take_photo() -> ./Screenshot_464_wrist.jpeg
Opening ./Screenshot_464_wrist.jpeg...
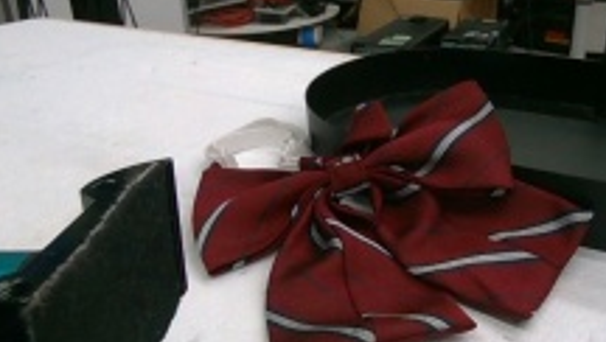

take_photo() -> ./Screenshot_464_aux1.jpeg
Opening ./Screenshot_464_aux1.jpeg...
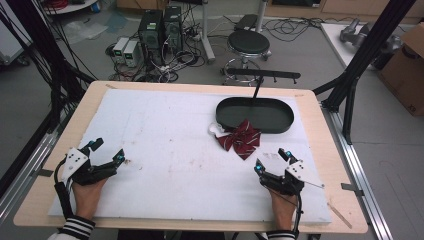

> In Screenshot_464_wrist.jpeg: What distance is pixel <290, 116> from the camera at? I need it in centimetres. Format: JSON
{"estimate_cm": 37.9}
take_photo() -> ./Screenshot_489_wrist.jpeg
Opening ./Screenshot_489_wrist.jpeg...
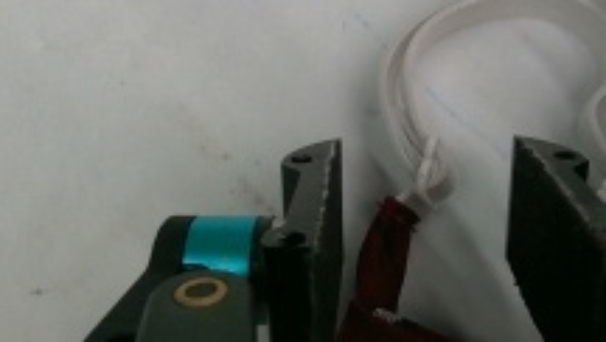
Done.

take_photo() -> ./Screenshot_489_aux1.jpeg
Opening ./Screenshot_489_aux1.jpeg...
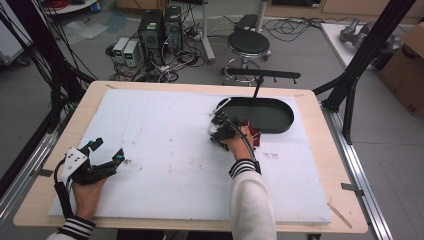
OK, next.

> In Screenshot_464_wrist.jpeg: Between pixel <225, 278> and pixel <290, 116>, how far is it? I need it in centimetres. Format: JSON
{"estimate_cm": 16.8}
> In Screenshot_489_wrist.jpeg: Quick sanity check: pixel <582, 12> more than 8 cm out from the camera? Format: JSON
{"estimate": true}
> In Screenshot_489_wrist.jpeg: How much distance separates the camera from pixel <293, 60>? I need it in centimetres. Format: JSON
{"estimate_cm": 12.3}
